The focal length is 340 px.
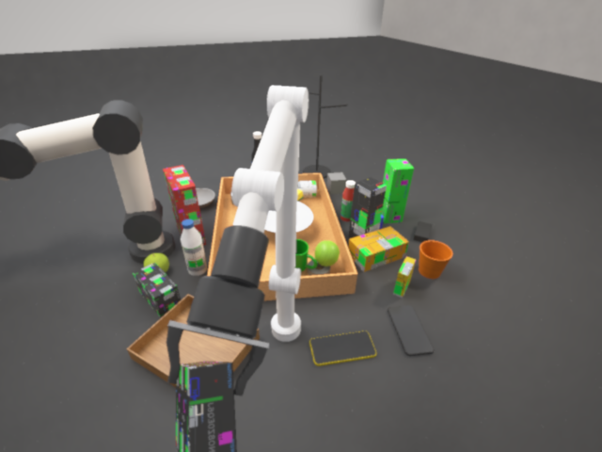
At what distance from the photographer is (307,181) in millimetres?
1374

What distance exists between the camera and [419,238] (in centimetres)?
116.5

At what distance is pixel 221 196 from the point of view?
1.282 metres

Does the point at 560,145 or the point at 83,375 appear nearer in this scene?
the point at 83,375

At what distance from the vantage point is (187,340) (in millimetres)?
838

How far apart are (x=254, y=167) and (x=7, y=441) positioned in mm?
714

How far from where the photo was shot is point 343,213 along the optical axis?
125.2 centimetres

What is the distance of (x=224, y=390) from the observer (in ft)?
1.010

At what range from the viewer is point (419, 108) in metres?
2.405

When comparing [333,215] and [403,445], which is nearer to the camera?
[403,445]

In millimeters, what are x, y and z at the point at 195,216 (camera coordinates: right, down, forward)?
(-328, -31, 1069)

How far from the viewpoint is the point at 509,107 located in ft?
8.030

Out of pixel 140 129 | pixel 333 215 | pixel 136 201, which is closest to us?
pixel 140 129

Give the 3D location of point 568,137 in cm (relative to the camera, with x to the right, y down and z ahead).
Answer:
(154.6, -51.4, 199.3)

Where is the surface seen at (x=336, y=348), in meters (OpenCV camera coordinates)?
(0.084, 0.291, 0.818)

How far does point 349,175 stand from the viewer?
1565mm

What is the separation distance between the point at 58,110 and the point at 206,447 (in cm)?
267.8

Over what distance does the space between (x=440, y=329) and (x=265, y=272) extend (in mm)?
503

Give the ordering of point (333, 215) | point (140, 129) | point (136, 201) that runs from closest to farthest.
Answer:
point (140, 129) → point (136, 201) → point (333, 215)

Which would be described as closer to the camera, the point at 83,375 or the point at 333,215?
the point at 83,375

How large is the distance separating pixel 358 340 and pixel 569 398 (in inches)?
17.80

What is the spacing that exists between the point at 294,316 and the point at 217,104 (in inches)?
77.94

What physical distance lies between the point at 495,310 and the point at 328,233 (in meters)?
0.545
